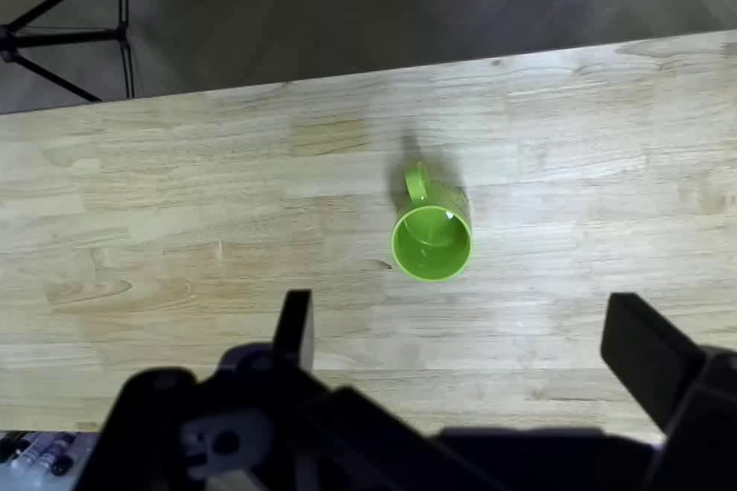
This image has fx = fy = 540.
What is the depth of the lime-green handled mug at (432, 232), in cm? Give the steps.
Actual size ≈ 10.9 cm
Edge pixels: (424, 280), (442, 184)
Size in pixels = √((442 − 424)² + (280 − 184)²) = 98 px
Distance = focal length × actual size ÷ size in pixels = 540 × 10.9 ÷ 98 = 60.1 cm
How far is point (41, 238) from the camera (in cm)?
76.2
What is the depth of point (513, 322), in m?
0.69
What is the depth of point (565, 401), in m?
0.73
